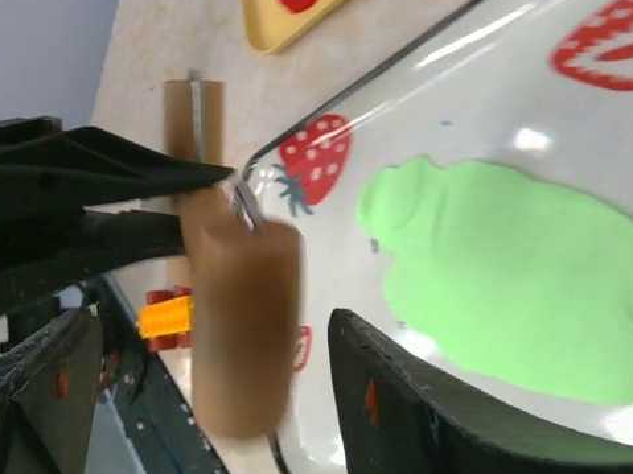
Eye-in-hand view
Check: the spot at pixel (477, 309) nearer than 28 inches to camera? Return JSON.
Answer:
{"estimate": true}
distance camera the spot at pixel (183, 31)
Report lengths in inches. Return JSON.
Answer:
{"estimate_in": 23.6}
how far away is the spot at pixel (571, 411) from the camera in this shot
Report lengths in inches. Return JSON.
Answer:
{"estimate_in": 11.6}
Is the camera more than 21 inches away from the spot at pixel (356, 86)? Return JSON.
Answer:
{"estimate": false}
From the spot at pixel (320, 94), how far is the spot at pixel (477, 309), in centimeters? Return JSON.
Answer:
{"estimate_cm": 20.2}
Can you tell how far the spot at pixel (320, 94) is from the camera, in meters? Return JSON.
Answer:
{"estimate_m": 0.438}
